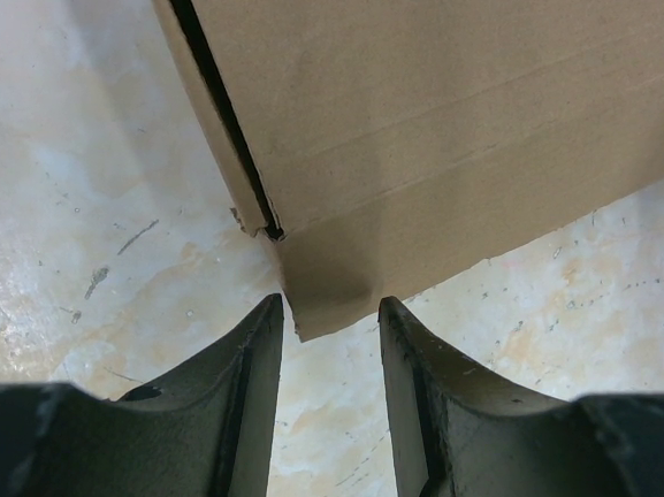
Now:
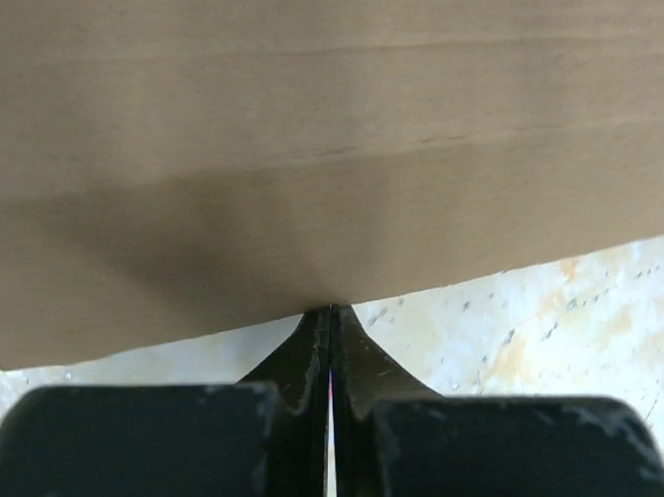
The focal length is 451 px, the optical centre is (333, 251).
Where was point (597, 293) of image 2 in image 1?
[593, 298]
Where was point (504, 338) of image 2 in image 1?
[514, 327]
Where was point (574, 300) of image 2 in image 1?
[573, 302]
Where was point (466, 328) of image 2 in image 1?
[484, 314]
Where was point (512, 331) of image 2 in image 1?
[521, 322]
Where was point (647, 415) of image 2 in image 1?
hidden
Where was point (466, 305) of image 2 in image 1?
[485, 295]
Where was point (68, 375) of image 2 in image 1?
[188, 314]
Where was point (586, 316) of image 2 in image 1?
[583, 317]
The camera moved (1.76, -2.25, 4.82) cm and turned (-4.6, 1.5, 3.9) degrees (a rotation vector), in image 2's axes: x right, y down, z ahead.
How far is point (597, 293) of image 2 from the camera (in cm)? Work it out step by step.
Same point in image 1: (593, 298)
Lens distortion: small
With the camera's turn undone = (593, 298) rotated by (4.6, -1.5, -3.9) degrees = (578, 244)
Shift in y = 244 - 293 = -49 px
Pixels from centre = 244 - 251 = -7 px
Depth = (focal length · move down - pixels from centre · move ahead) / shift = (451 · (-2.25) - (-7) · 4.82) / (-49) = (-1014.75 - (-33.74)) / (-49) = -981.01 / (-49) = 20.0 cm
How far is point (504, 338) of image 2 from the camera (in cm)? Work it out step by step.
Same point in image 1: (514, 327)
Lens distortion: small
With the camera's turn undone = (514, 327) rotated by (4.6, -1.5, -3.9) degrees = (502, 278)
Shift in y = 278 - 338 = -60 px
Pixels from centre = 278 - 251 = 27 px
Depth = (focal length · move down - pixels from centre · move ahead) / shift = (451 · (-2.25) - 27 · 4.82) / (-60) = (-1014.75 - 130.14) / (-60) = -1144.89 / (-60) = 19.1 cm
